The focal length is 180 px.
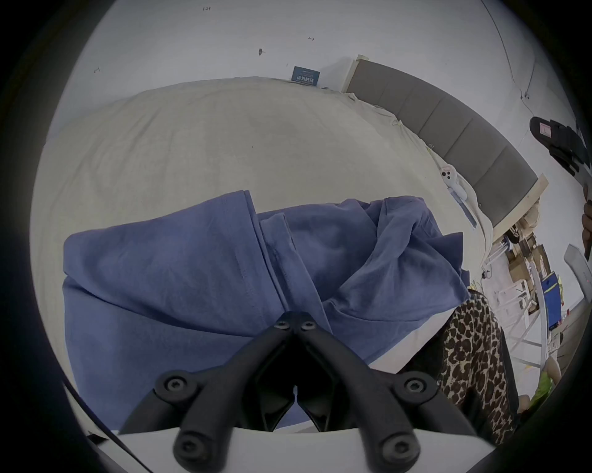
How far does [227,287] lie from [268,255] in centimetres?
4.0

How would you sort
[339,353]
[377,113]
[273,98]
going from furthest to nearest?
1. [377,113]
2. [273,98]
3. [339,353]

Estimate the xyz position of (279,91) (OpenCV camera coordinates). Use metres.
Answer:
(-0.058, -0.505, 0.468)

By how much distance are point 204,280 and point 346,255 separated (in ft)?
0.417

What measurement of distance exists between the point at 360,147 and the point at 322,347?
383mm

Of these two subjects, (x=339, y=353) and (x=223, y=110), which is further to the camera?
(x=223, y=110)

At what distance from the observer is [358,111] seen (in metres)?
0.536

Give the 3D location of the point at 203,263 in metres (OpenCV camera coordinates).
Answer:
(-0.072, 0.021, 0.124)

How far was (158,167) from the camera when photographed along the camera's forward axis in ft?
0.549

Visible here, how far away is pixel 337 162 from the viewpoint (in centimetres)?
26.6

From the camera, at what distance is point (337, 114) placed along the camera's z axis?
424 mm

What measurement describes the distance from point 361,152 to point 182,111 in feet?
1.315

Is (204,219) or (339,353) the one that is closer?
(339,353)

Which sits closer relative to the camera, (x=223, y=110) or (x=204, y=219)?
(x=204, y=219)

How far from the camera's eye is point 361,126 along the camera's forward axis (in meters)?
0.416

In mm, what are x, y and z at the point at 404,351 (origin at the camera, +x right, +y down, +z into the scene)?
(121, 129, 143)

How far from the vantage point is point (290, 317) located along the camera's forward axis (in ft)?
0.328

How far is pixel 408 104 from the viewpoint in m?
0.535

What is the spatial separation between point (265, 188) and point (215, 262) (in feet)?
0.341

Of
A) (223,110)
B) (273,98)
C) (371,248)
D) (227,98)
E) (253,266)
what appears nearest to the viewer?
(253,266)

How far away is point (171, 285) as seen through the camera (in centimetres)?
10.9

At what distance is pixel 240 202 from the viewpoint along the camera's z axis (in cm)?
14.5

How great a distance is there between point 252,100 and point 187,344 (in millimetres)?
511
